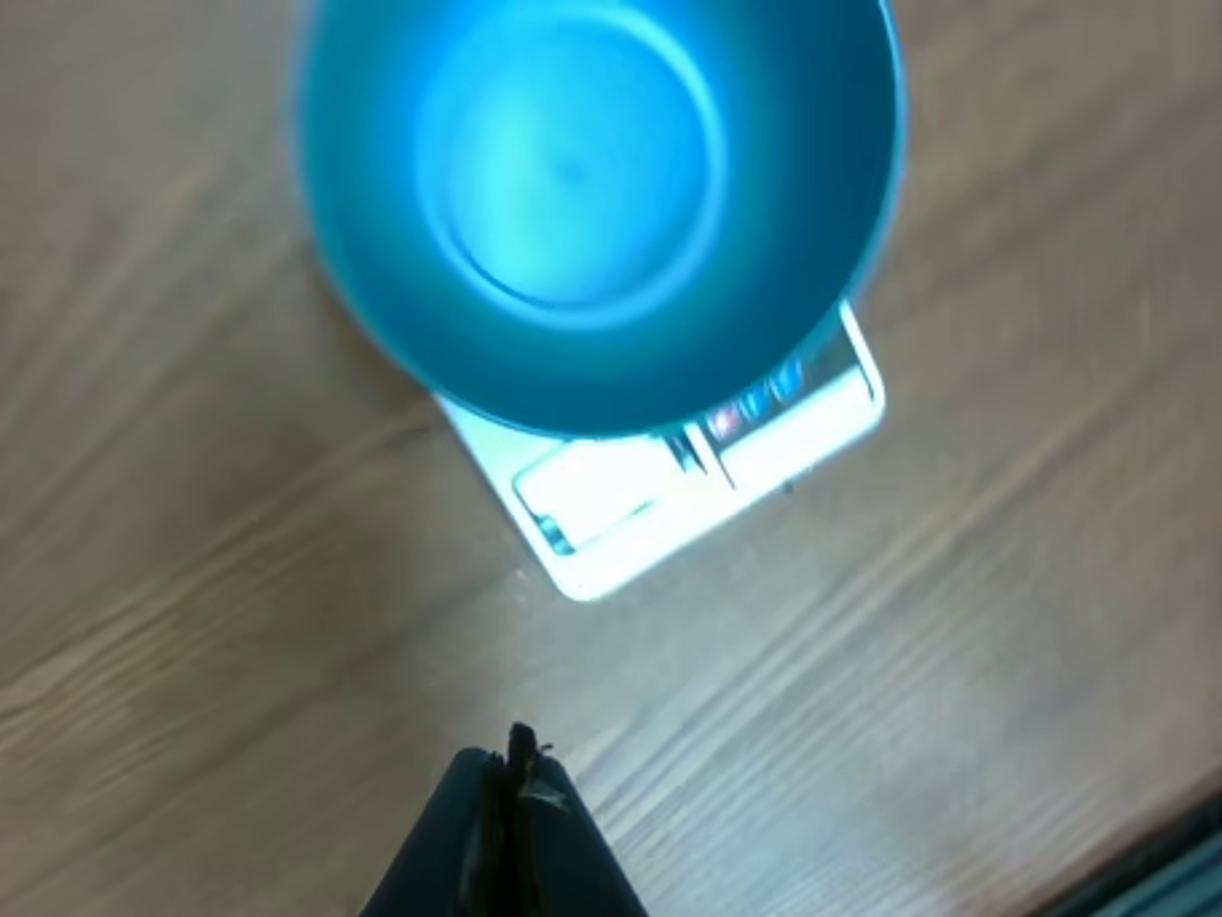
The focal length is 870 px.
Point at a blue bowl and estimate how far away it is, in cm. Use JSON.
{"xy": [601, 170], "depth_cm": 30.5}
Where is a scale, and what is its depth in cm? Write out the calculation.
Location: (612, 500)
Edges: (506, 504), (883, 411)
Apparent size = √((883 − 506)² + (504 − 411)²) = 388 px
Actual size ≈ 15.9 cm
Depth = focal length × actual size / apparent size = 870 × 15.9 / 388 = 35.7 cm
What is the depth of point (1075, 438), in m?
0.381
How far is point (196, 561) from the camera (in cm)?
34.9
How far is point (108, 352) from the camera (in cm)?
33.2
